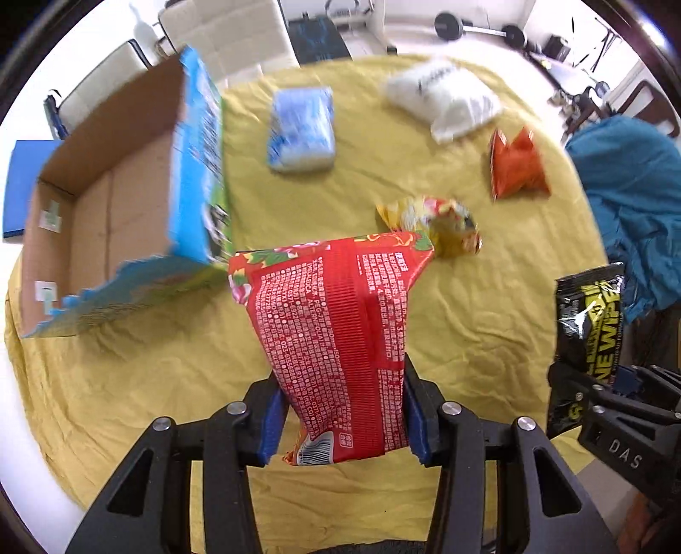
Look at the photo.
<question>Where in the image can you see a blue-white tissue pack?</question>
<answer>(x=302, y=127)</answer>
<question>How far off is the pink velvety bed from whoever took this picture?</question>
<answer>I can't find the pink velvety bed in this picture.</answer>
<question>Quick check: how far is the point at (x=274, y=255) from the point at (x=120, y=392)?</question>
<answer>39.3 cm</answer>
